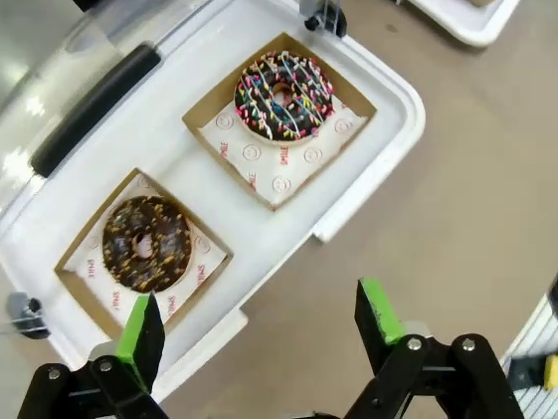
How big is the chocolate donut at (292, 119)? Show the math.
Physical size: about 8.9 cm
Edge pixels: (255, 62), (312, 134)
Size in pixels = sqrt((312 - 255)^2 + (134 - 62)^2) = 92 px
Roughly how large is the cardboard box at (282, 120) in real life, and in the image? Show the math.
Physical size: about 13.2 cm
Edge pixels: (232, 70), (328, 166)
Size in pixels = sqrt((328 - 232)^2 + (166 - 70)^2) = 136 px
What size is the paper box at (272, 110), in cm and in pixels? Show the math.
Physical size: about 13.1 cm
Edge pixels: (232, 70), (327, 165)
Size in pixels = sqrt((327 - 232)^2 + (165 - 70)^2) = 134 px
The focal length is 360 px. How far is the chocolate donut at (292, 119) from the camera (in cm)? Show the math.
Distance from the camera = focal length * physical size / size in pixels = 360 * 8.9 / 92 = 34.8 cm
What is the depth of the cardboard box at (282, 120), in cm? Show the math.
Distance from the camera = focal length * physical size / size in pixels = 360 * 13.2 / 136 = 34.9 cm
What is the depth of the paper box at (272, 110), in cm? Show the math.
Distance from the camera = focal length * physical size / size in pixels = 360 * 13.1 / 134 = 35.2 cm
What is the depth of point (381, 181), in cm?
32.2
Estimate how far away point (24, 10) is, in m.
1.609
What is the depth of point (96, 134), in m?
0.380
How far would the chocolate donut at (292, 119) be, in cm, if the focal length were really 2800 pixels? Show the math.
Distance from the camera = focal length * physical size / size in pixels = 2800 * 8.9 / 92 = 270.9 cm
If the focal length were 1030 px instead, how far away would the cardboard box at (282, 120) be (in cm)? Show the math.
Distance from the camera = focal length * physical size / size in pixels = 1030 * 13.2 / 136 = 100.0 cm
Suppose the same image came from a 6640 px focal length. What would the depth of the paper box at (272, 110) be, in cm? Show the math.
Distance from the camera = focal length * physical size / size in pixels = 6640 * 13.1 / 134 = 649.1 cm
